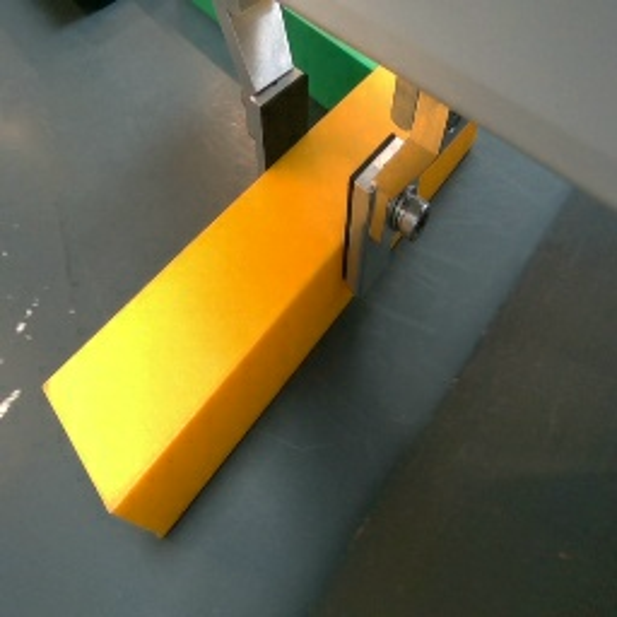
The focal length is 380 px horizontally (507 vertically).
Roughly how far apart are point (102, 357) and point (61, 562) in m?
0.057

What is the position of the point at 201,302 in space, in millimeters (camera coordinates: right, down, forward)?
(-31, -1, 115)

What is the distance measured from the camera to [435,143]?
4.19 inches

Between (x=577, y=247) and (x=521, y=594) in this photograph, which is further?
(x=577, y=247)

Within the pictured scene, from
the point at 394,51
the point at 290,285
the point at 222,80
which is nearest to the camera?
the point at 394,51

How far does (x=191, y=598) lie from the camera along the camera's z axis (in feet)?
0.386

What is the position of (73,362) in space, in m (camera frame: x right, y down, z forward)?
(-0.066, 0.012, 0.109)

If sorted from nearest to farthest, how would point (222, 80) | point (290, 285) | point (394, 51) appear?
1. point (394, 51)
2. point (290, 285)
3. point (222, 80)

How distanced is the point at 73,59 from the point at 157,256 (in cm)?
13.0

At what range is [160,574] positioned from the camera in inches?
4.73

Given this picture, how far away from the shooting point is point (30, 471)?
0.132m

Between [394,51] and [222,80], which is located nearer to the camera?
[394,51]

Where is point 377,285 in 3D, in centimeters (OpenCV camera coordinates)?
(3.3, -0.7, 16.4)

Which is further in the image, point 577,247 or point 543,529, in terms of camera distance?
point 577,247

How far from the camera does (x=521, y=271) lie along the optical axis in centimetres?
16.7

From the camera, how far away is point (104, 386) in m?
0.105

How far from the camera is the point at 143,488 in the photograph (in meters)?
0.098

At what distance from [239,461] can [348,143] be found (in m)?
0.097

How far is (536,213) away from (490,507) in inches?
5.02

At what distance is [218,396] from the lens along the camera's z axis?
4.20 inches

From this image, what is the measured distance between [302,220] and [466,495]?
8.0 centimetres

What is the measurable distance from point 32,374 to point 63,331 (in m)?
0.016

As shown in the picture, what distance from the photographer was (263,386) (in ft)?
0.415
